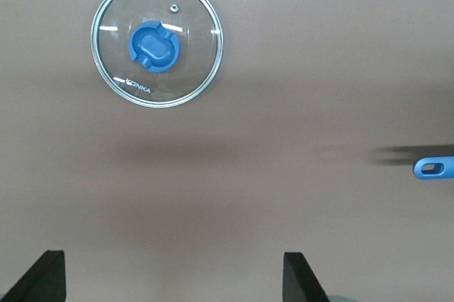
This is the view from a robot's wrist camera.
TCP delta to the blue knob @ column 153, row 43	1.8 inches left, 5.1 inches up, 11.5 inches forward
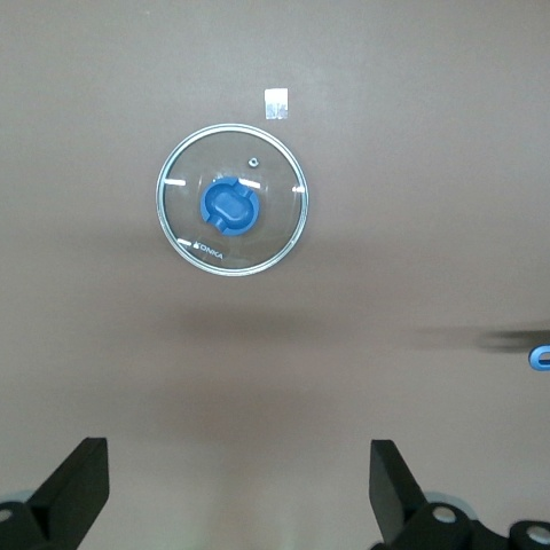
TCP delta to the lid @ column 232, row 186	1.1 inches left, 5.2 inches up, 12.2 inches forward
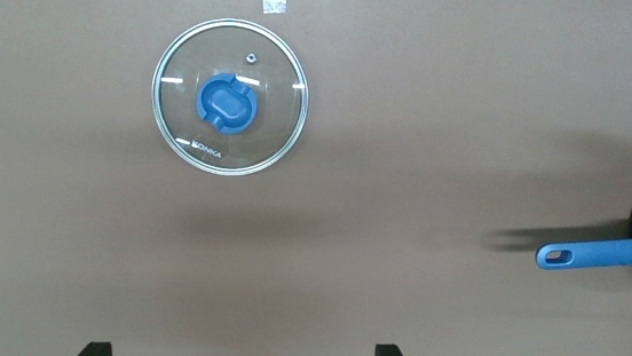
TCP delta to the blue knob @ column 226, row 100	1.5 inches left, 4.8 inches up, 11.7 inches forward
